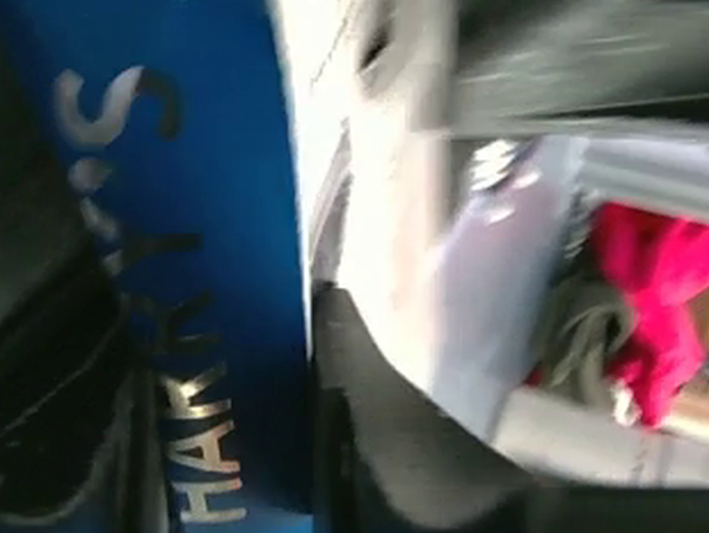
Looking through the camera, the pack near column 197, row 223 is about 0.094 metres away.
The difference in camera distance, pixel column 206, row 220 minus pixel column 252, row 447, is -0.026 metres.
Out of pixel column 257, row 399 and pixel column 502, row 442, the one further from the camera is pixel column 502, row 442.
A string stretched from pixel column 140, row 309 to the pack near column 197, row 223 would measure 0.016 metres.
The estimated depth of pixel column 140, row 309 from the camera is 0.103 metres.
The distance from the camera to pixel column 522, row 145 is 0.499 metres.
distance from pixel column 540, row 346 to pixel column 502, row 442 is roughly 0.135 metres
